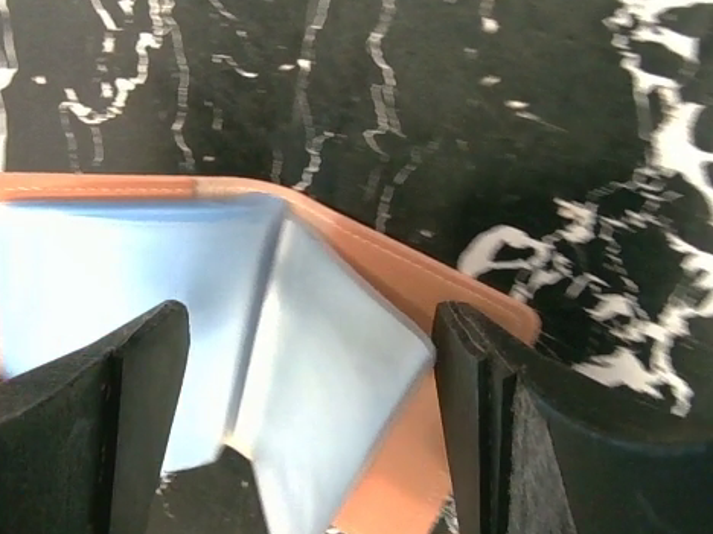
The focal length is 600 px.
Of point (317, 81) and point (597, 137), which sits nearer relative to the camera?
point (597, 137)

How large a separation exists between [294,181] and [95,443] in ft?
0.297

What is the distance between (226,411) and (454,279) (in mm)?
87

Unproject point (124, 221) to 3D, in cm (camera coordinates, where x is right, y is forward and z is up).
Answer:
(-5.4, 13.7, 1.1)

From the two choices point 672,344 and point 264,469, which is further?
point 264,469

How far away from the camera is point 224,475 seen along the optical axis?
0.232 metres

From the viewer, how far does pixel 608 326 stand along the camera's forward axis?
0.455 ft

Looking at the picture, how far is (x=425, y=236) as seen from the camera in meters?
0.152

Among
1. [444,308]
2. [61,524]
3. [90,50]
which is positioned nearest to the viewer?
[61,524]

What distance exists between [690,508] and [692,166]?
8.8 cm

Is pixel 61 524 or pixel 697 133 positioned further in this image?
pixel 697 133

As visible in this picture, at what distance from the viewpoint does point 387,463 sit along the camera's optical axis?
0.577 feet

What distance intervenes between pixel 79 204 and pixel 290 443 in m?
0.087

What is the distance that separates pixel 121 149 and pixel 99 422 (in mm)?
120

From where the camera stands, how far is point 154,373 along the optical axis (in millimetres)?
121

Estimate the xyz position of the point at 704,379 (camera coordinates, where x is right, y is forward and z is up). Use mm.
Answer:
(76, 133, -25)

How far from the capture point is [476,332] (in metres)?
0.122

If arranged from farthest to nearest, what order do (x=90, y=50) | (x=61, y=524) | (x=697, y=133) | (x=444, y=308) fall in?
(x=90, y=50), (x=444, y=308), (x=697, y=133), (x=61, y=524)

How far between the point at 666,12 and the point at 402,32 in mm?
53

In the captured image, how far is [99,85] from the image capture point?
0.185 meters

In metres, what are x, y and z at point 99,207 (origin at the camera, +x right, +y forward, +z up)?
(-0.060, 0.137, 0.014)

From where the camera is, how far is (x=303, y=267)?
156 mm

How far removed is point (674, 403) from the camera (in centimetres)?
13.9
